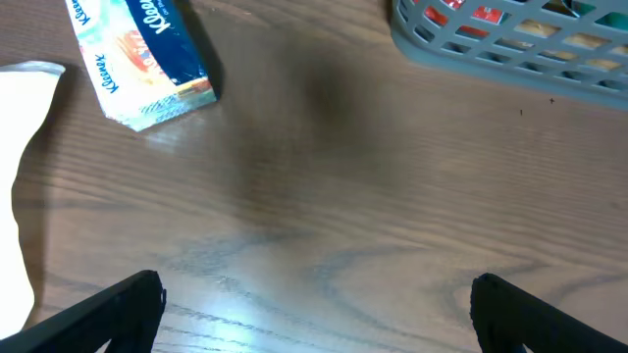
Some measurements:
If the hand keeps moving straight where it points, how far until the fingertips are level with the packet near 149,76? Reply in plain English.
The gripper's remaining advance to be level with the packet near 149,76 is 15.8 cm.
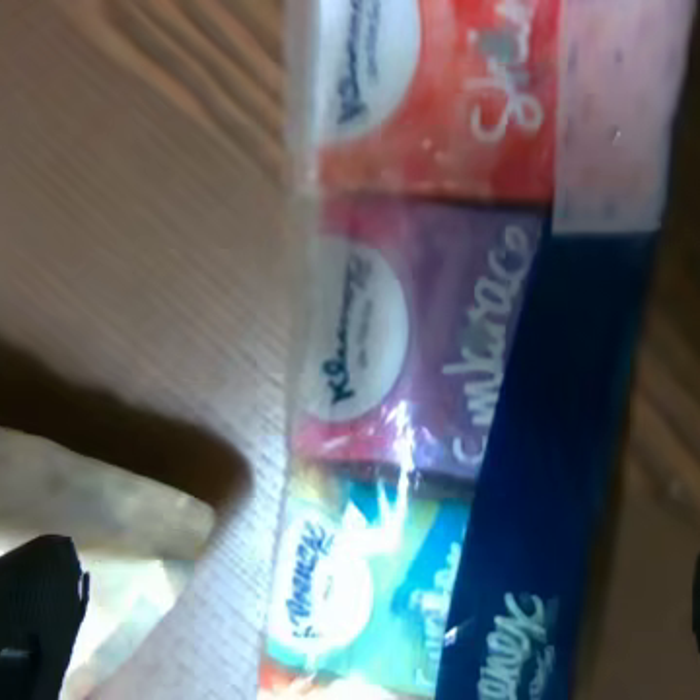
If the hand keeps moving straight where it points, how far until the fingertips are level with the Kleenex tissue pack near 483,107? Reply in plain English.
The gripper's remaining advance to be level with the Kleenex tissue pack near 483,107 is 5.1 cm.
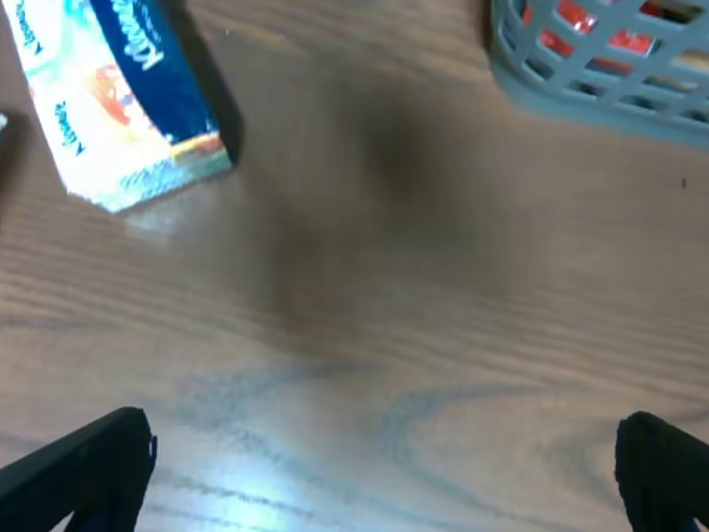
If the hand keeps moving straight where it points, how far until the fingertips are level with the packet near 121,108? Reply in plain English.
The gripper's remaining advance to be level with the packet near 121,108 is 16.3 cm.
